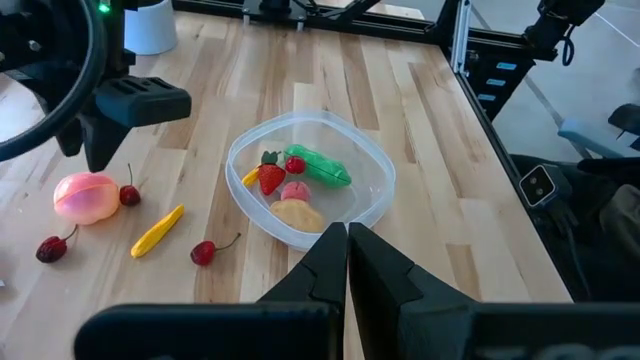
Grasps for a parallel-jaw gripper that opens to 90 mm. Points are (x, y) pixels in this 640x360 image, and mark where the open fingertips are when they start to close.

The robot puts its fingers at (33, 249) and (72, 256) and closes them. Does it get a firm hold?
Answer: Yes

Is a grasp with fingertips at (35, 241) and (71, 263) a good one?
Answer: Yes

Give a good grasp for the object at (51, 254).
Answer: [[32, 248], [75, 255]]

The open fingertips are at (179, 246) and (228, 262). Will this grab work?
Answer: Yes

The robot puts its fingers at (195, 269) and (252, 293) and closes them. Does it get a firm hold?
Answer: No

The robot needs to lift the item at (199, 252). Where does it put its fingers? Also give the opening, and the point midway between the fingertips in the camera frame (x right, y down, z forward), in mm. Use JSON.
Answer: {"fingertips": [[193, 241], [216, 269]], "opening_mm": 40, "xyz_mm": [-117, 72, 322]}

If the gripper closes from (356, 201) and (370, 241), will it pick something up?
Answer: Yes

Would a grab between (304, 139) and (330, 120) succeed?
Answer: No

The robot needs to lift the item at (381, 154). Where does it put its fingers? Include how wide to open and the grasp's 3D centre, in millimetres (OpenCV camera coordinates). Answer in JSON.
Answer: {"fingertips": [[352, 165], [398, 166]], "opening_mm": 64, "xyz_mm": [71, -22, 432]}

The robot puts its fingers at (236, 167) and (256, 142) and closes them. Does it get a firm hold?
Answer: No

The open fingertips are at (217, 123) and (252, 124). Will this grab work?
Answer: No

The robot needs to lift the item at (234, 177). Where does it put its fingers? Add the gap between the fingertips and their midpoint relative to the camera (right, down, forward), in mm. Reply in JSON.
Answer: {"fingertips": [[211, 177], [252, 176]], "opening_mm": 46, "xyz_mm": [-104, -7, 373]}

